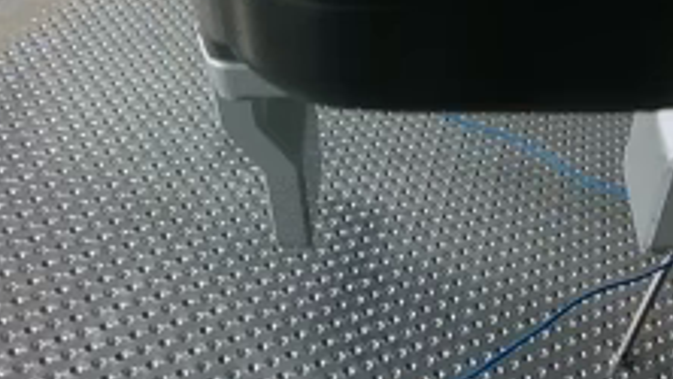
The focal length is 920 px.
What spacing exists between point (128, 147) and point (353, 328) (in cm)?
26.1

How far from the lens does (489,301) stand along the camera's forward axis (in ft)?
2.288

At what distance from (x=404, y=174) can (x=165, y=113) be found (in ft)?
0.716

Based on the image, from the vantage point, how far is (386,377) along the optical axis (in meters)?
0.620

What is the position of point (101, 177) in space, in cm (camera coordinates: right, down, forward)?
(-18.4, -1.0, 74.2)

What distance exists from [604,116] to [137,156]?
0.495 m

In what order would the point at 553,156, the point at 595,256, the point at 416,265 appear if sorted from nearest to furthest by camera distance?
1. the point at 416,265
2. the point at 595,256
3. the point at 553,156

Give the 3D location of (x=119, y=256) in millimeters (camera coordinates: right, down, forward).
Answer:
(-154, 48, 673)

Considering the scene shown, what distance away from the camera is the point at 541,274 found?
0.735 meters

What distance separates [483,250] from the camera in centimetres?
74.7

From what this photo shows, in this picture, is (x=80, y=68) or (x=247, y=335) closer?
(x=247, y=335)

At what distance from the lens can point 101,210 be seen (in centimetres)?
70.9

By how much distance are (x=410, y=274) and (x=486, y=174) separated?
17.3 centimetres

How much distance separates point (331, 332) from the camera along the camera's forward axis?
2.116 feet

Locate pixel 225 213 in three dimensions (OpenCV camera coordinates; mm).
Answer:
(-86, 19, 731)

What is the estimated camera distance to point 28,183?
28.39 inches

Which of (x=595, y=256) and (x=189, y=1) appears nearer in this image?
(x=595, y=256)

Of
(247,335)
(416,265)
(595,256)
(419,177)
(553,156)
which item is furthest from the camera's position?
(553,156)

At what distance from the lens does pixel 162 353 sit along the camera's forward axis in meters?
0.606

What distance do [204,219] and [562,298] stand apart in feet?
0.938

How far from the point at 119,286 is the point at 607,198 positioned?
449 millimetres

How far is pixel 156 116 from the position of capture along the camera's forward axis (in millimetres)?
823

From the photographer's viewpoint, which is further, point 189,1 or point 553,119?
point 189,1
